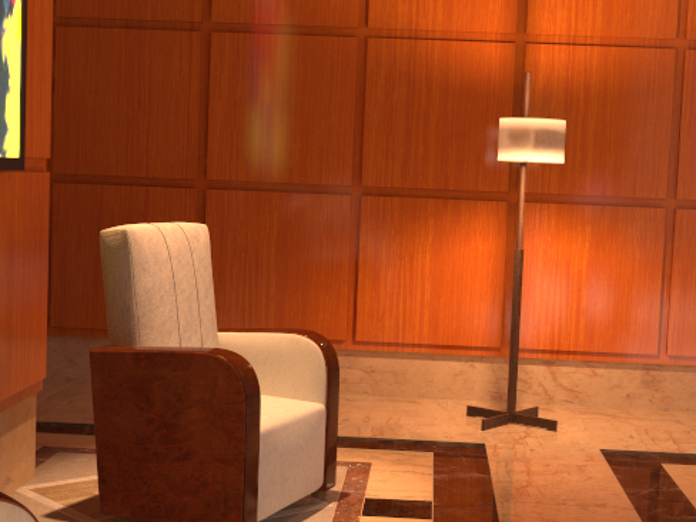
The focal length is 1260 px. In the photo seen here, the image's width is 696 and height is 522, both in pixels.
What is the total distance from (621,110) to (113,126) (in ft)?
8.51

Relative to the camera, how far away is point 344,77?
21.1 feet

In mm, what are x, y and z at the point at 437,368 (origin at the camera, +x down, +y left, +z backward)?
(561, -465, -6569)

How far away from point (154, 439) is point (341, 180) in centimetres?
276

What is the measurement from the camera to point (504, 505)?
4.50 metres

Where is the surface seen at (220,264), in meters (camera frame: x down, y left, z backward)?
(0.02, 0.66, -6.56)

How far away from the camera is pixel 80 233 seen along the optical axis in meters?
6.60

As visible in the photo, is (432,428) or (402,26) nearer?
(432,428)

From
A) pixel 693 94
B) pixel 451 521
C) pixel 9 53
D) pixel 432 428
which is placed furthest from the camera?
pixel 693 94

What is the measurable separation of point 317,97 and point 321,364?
2.37 metres

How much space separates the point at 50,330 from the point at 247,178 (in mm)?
1312

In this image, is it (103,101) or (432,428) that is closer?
(432,428)

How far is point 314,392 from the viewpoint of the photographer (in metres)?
4.43

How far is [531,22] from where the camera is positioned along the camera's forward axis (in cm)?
636

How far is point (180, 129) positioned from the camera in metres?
6.52

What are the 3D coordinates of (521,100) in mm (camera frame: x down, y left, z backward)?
(-815, -881, -6412)

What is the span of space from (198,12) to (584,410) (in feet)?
9.26

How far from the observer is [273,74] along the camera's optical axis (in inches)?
255

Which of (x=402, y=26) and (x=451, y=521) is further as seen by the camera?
(x=402, y=26)

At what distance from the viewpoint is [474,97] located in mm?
6407

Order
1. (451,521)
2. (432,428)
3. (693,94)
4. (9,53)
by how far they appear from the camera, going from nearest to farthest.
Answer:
(9,53) → (451,521) → (432,428) → (693,94)

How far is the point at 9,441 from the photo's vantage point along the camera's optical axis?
439 centimetres

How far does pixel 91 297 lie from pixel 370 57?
6.24ft
